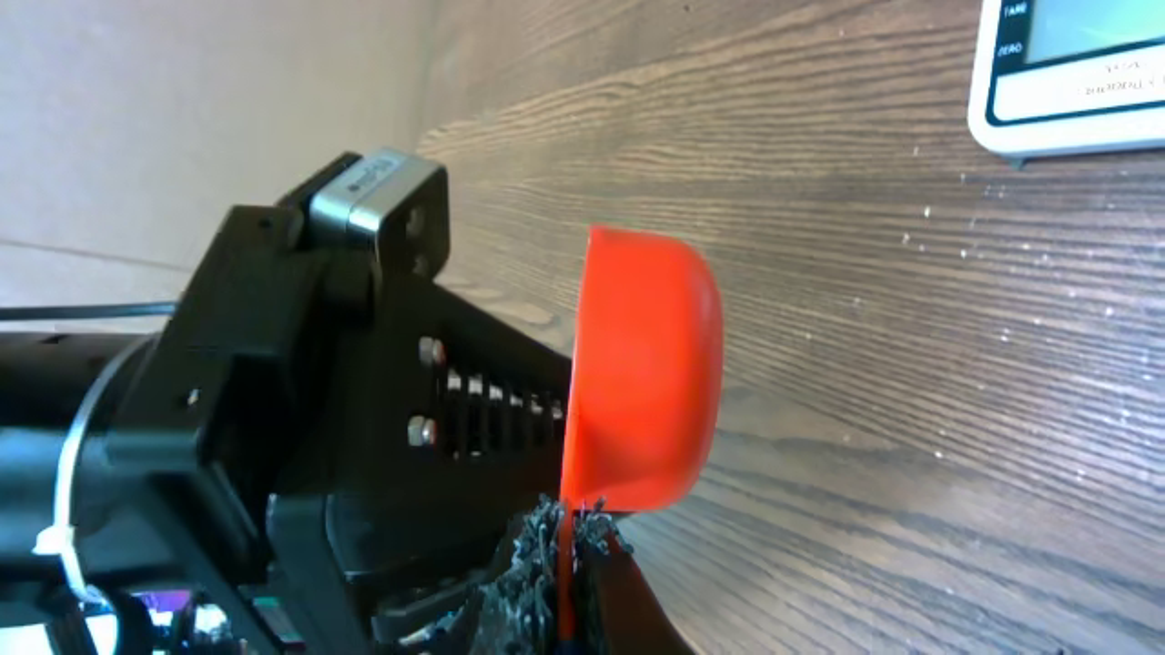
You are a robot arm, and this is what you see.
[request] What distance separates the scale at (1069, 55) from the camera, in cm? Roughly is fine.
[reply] Approx. 15 cm
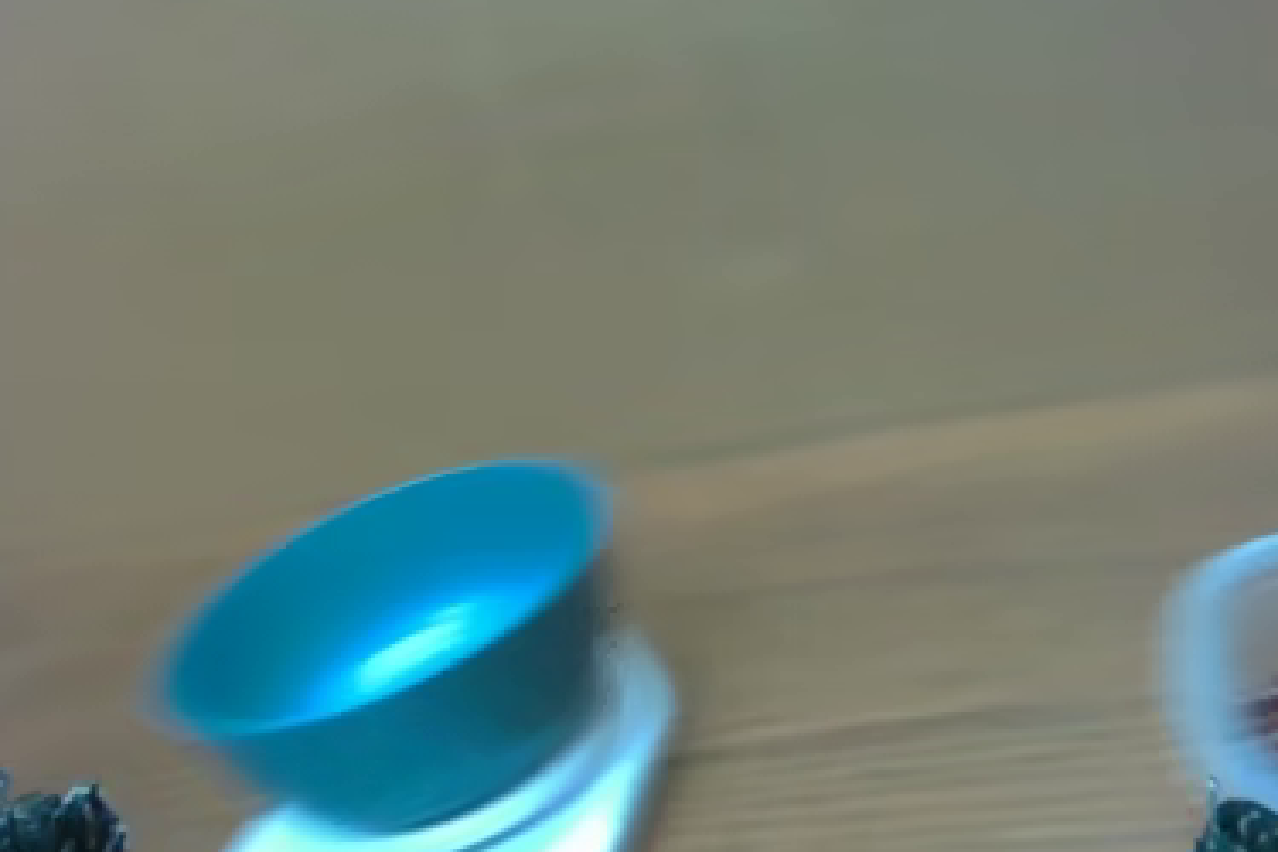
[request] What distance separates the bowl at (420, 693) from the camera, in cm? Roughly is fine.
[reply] Approx. 33 cm
